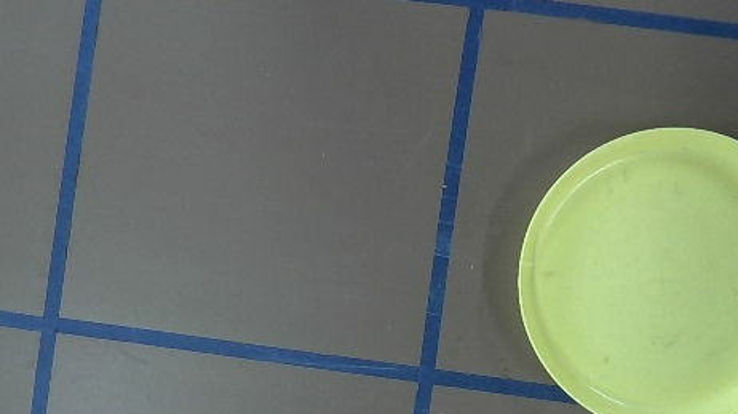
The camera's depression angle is 85°.
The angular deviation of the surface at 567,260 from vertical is 88°.
